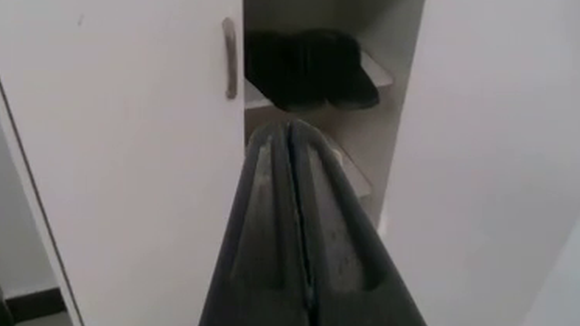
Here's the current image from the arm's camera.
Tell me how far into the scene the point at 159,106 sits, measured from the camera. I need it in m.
~0.528 m
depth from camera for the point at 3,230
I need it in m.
~0.864 m
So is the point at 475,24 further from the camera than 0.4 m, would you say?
yes
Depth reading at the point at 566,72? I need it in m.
~0.575 m
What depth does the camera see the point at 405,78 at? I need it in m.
~0.652 m
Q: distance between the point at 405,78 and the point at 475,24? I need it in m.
~0.105 m
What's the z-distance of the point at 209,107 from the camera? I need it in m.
~0.551 m
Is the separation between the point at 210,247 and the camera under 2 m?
yes
